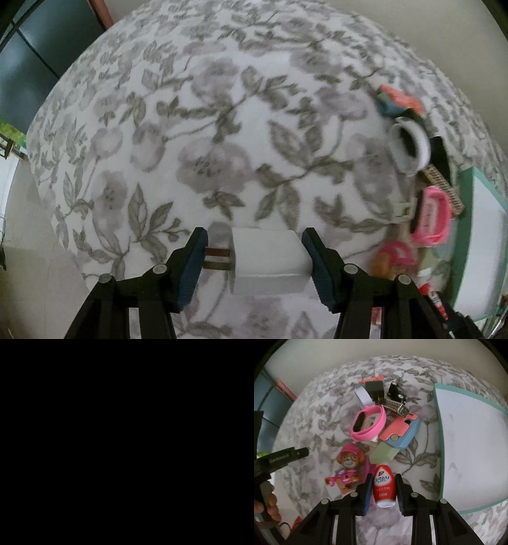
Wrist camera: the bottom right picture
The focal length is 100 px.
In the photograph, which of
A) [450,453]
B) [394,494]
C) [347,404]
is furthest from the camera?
[347,404]

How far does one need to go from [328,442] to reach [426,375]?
12.13 inches

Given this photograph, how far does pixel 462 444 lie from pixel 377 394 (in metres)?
0.185

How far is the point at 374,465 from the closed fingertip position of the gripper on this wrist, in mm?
23

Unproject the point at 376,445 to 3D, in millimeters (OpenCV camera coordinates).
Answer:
(-9, -9, 152)

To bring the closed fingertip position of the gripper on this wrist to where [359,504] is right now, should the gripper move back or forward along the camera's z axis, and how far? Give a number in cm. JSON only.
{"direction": "back", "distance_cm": 6.1}

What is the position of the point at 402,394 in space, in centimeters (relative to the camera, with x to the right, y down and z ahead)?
(3.5, -10.1, 15.4)

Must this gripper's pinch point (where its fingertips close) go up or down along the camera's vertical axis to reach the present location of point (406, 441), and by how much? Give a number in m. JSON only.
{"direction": "up", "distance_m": 0.049}

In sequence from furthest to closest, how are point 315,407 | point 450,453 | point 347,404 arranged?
point 315,407, point 347,404, point 450,453

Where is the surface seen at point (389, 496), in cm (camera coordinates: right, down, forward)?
(0.7, 4.6, 9.2)

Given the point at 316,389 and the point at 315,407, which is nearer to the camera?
the point at 315,407

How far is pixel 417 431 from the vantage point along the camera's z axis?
157 millimetres

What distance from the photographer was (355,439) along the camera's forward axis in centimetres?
13.9

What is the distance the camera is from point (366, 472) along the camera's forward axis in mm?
140

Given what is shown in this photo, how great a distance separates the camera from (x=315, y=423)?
0.769ft

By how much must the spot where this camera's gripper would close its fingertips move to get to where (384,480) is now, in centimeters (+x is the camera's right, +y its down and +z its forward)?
(0.1, -0.3, -2.4)

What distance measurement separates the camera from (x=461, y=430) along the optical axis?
0.438 feet

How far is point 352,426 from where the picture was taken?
0.458 feet

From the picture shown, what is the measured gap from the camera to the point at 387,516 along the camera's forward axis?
0.128 meters

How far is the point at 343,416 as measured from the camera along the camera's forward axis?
0.687ft

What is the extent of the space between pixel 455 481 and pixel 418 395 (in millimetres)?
184

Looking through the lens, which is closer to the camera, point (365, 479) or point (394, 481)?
point (394, 481)

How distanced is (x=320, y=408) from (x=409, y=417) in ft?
0.944

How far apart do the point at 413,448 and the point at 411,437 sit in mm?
22

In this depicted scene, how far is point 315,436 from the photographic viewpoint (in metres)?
0.216

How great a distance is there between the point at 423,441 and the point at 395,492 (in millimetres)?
96

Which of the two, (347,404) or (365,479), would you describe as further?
(347,404)
